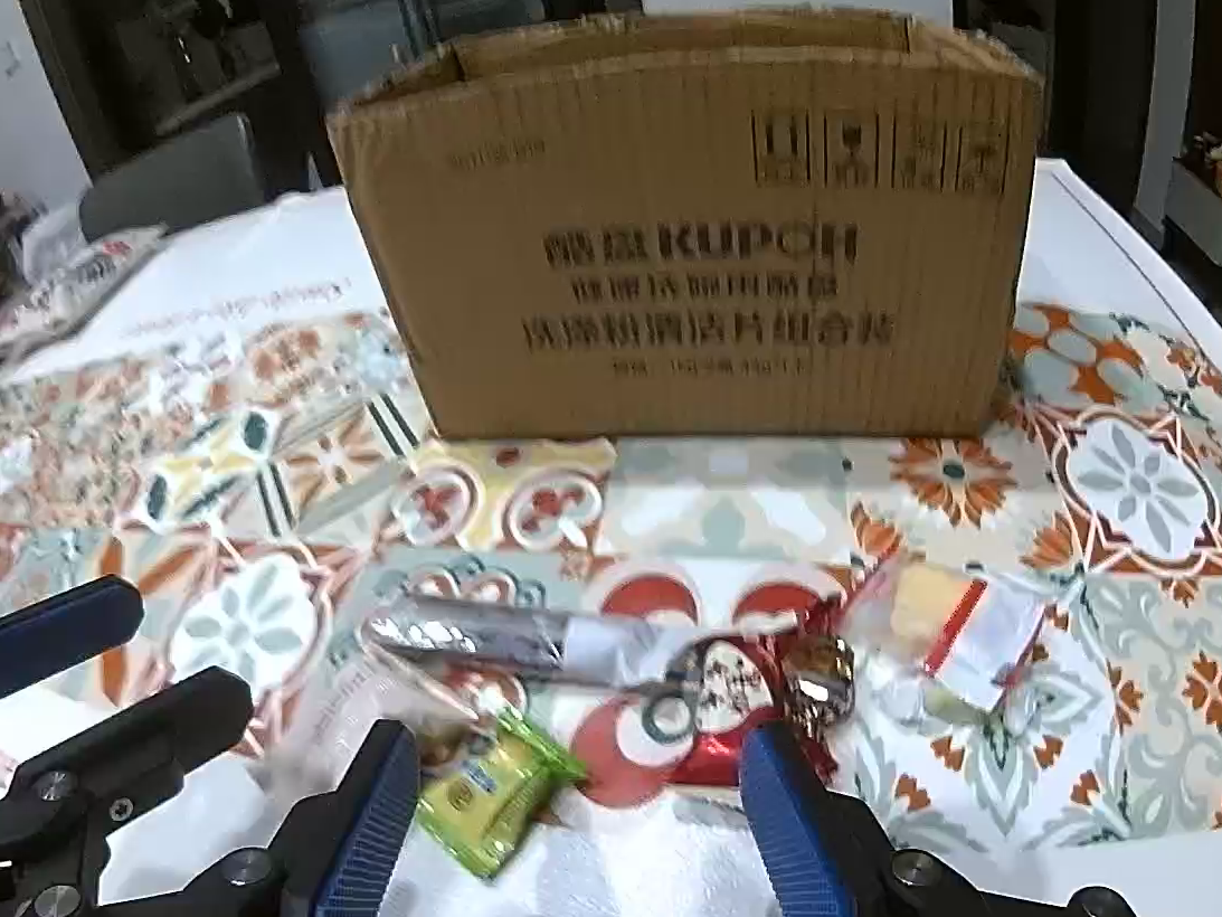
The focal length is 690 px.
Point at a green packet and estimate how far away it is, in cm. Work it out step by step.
Pixel: (495, 788)
Opposite edges: (456, 759), (534, 825)
Span in pixels = √((534 - 456)² + (825 - 759)²) = 102 px
True span ≈ 2.9 cm
Distance = focal length × true span / span in pixels = 690 × 2.9 / 102 = 19.6 cm
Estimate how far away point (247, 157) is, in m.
0.732
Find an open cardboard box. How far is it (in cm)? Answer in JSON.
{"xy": [691, 223], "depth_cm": 20.0}
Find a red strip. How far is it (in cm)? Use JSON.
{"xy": [958, 625], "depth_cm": 18.2}
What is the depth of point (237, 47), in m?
2.339
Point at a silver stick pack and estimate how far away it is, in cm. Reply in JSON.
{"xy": [501, 632], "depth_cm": 21.2}
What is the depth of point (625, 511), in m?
0.258
